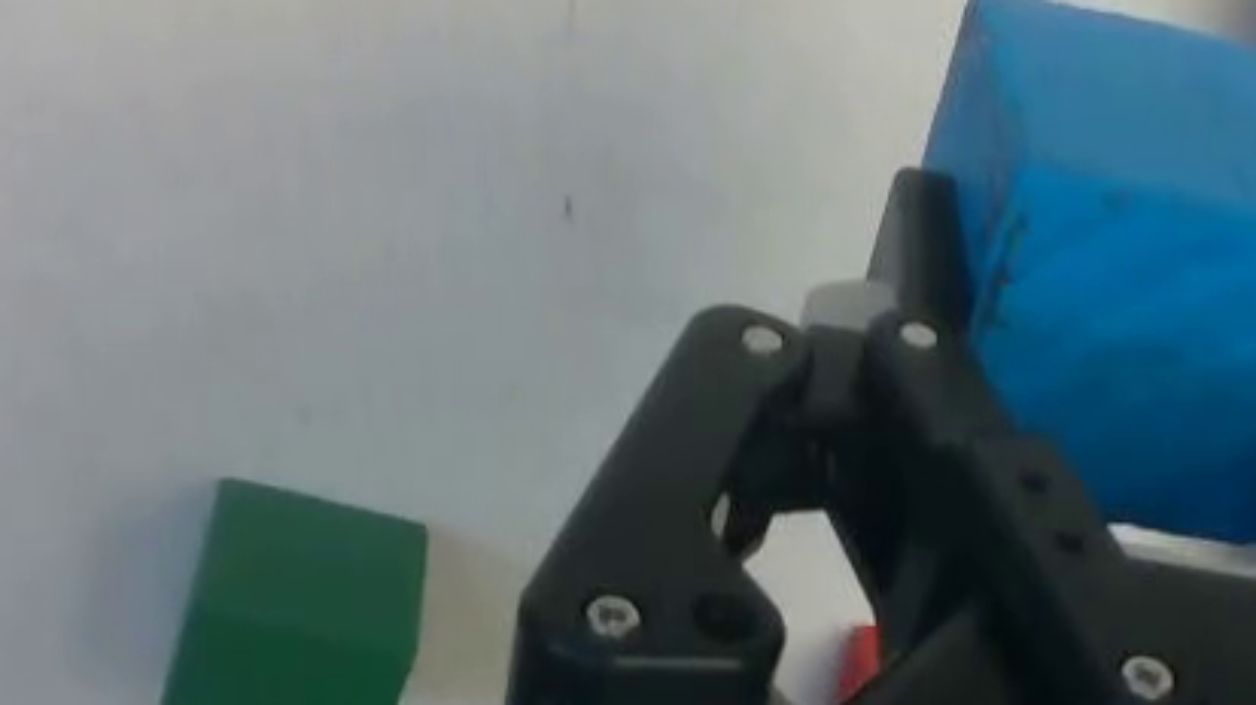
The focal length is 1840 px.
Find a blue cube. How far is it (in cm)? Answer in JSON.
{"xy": [1175, 217], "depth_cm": 18.6}
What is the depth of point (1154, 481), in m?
0.205
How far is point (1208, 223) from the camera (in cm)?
18.7
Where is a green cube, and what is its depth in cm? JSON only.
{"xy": [302, 618], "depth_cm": 41.2}
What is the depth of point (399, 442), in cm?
44.1
